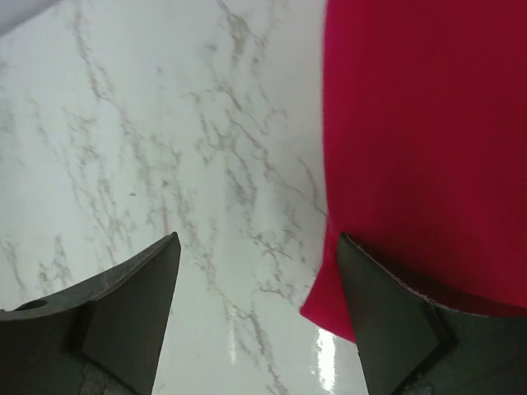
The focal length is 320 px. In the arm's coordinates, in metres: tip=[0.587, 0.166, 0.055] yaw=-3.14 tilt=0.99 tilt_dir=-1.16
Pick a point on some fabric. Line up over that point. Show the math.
Fabric: at (425, 77)
Spot straight below the gripper: (293, 235)
Gap right in the picture ≈ 0.068 m
Gap up in the picture ≈ 0.071 m
Picture right, in the arm's axes = (cos(yaw), sin(yaw)) = (cos(-3.14), sin(-3.14)) = (-1.000, -0.002)
Picture up, in the arm's axes = (-sin(yaw), cos(yaw)) = (0.002, -1.000)
Move = gap right · picture right + gap up · picture up = 0.068 · (-1.000, -0.002) + 0.071 · (0.002, -1.000) = (-0.068, -0.071) m
Target = tip + move = (0.587, 0.166) + (-0.068, -0.071) = (0.519, 0.095) m
Length of the move = √((-0.068)² + (-0.071)²) = 0.098 m
Lined up already (within 0.02 m)? 0.098 ≥ 0.02, so no
